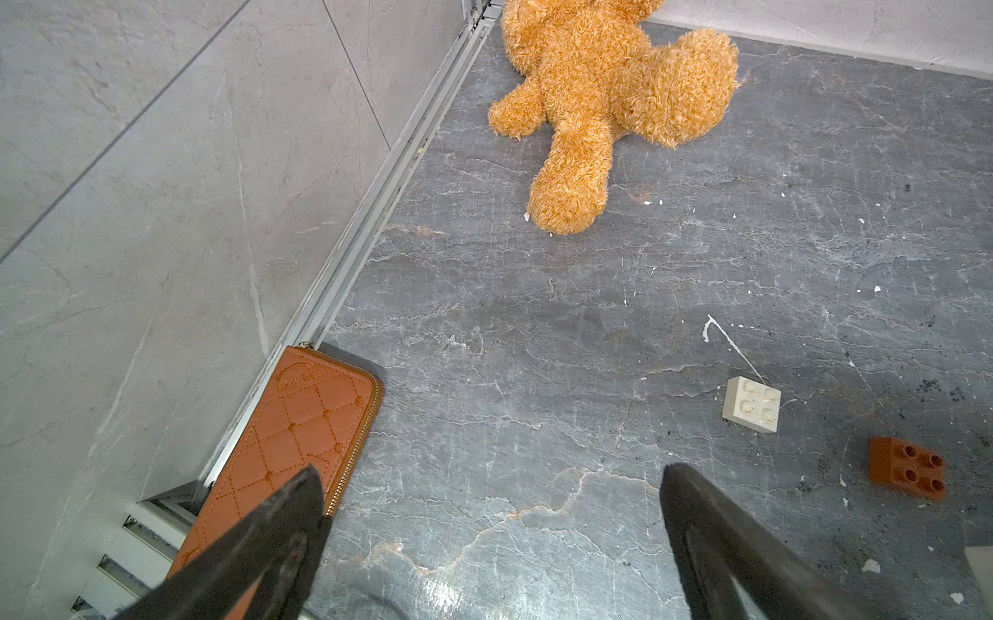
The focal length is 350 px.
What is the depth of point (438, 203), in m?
0.395
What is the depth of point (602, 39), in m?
0.335
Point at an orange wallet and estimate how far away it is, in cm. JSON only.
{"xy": [322, 397], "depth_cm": 29.9}
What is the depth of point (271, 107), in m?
0.309
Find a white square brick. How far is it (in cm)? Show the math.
Pixel: (750, 399)
Edge pixels: (745, 425), (760, 383)
Apparent size = √((760 - 745)² + (425 - 383)²) = 45 px
Physical size ≈ 3.5 cm
Depth = focal length · physical size / apparent size = 350 · 3.5 / 45 = 27.2 cm
